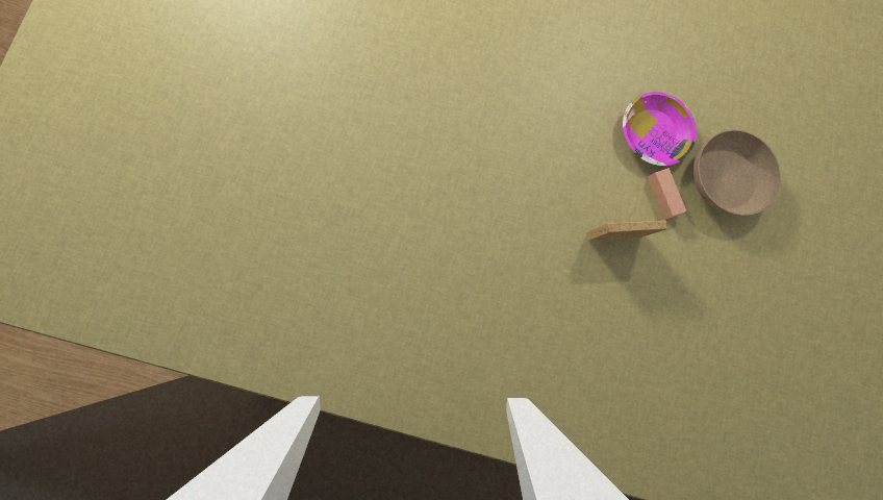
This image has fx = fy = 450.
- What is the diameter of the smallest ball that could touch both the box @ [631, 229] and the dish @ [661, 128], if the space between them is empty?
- 82 mm
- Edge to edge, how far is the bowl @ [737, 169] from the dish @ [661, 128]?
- 8 mm
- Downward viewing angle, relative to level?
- 80 deg
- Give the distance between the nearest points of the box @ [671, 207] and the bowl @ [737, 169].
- 25 mm
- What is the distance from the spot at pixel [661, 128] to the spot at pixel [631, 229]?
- 176 mm
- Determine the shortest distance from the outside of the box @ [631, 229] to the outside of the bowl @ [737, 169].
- 83 mm
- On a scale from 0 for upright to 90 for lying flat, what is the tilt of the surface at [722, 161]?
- 90 deg
